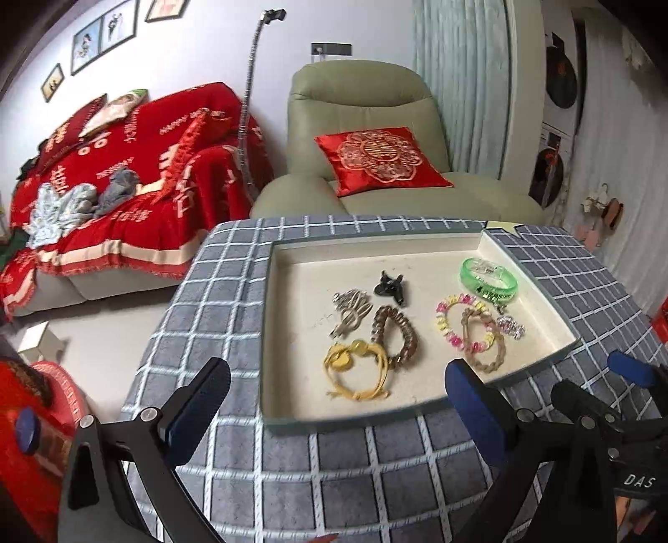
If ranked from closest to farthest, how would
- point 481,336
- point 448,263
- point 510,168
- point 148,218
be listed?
point 481,336
point 448,263
point 148,218
point 510,168

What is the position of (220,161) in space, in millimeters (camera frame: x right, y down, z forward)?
(-361, -384, 673)

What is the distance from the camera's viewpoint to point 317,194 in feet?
2.252

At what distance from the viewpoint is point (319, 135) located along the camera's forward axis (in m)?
0.974

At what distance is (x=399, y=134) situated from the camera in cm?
91.2

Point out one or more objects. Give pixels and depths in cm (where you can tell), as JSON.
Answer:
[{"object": "checked bench", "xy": [317, 468], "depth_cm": 13.8}, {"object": "brown spiral hair tie", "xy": [397, 334]}, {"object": "yellow cord bracelet", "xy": [355, 372]}, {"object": "tray", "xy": [347, 418], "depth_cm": 13.4}]

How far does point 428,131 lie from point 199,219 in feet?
3.570

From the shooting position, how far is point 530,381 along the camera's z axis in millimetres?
172

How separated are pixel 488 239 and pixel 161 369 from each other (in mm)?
414

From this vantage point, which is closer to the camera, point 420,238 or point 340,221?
point 420,238

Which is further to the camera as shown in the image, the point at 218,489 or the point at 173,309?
the point at 173,309

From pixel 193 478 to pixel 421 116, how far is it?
4.638 ft

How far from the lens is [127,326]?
904mm

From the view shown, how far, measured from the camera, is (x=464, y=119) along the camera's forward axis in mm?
961

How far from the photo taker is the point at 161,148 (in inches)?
39.94

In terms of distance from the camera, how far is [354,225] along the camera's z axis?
1.296ft

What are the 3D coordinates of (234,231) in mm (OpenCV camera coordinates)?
(-162, -86, 378)

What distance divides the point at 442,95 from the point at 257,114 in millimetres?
1071
